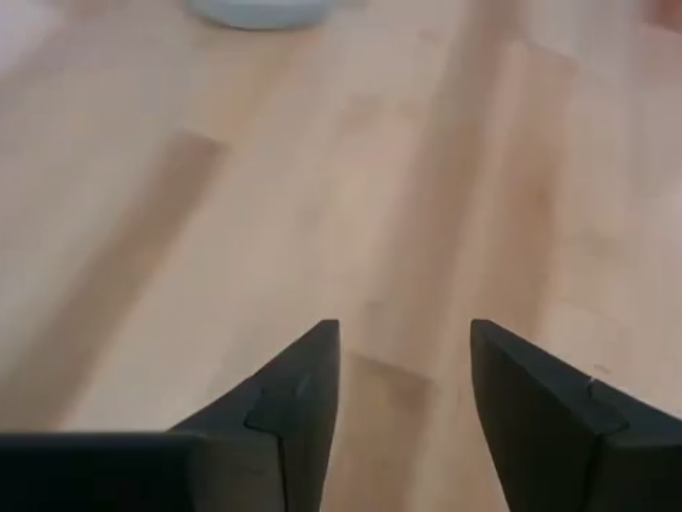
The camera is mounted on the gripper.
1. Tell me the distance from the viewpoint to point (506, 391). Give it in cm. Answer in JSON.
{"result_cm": 8.2}
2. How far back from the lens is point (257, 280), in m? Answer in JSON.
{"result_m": 0.209}
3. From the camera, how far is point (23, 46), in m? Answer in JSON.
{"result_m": 0.267}
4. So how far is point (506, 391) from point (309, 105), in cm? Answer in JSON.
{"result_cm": 22.1}
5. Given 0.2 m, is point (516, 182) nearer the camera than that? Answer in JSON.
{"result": false}
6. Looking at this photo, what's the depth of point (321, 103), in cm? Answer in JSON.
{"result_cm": 27.0}
